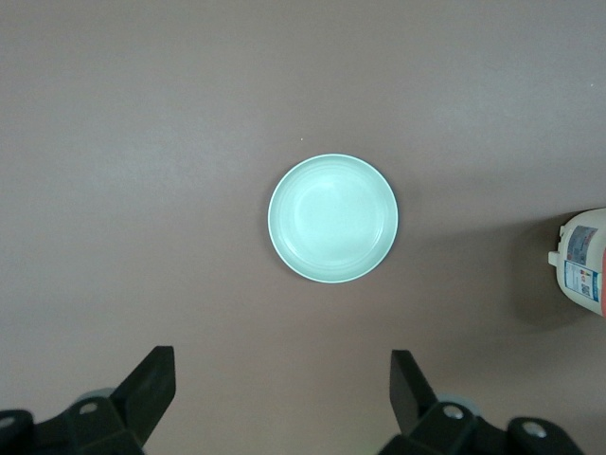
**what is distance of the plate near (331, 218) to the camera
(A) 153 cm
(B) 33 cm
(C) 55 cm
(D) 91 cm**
(C)

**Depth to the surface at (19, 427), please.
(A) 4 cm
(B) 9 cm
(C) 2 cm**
(B)

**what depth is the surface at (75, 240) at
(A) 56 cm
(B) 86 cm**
(A)

